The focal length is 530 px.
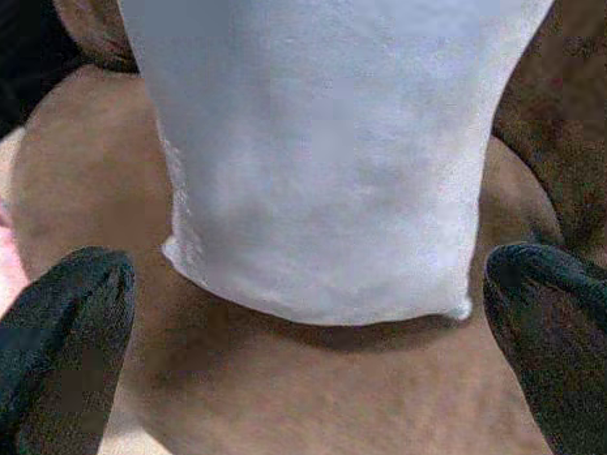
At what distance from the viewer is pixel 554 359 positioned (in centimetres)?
8.7

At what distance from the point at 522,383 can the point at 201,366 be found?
411 millimetres

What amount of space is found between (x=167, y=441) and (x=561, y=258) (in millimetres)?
463

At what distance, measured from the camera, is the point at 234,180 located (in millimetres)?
325

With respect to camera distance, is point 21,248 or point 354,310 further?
point 21,248

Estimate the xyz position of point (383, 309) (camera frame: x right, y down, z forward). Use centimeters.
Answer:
(6.0, 6.4, 41.8)

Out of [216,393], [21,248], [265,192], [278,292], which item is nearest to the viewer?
[265,192]

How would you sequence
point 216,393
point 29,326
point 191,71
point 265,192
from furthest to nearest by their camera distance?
point 216,393 > point 265,192 > point 191,71 > point 29,326

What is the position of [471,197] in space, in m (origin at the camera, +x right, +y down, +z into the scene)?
(0.110, -0.020, 0.359)

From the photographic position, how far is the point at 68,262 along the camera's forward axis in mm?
87

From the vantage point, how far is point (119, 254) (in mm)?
98

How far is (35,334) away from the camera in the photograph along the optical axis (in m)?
0.066

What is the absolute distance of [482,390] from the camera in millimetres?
480

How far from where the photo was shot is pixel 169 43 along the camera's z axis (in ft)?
0.891

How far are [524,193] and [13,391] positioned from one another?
65.3 centimetres

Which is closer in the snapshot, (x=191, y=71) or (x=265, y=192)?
(x=191, y=71)

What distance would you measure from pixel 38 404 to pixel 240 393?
0.424 metres

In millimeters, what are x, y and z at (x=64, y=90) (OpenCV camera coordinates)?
(-334, -191, 716)

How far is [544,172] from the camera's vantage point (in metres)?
0.643

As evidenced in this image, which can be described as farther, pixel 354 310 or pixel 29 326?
pixel 354 310

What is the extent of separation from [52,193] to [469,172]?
46.0 centimetres

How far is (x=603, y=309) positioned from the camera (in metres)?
0.075

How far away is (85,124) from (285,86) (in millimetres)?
462
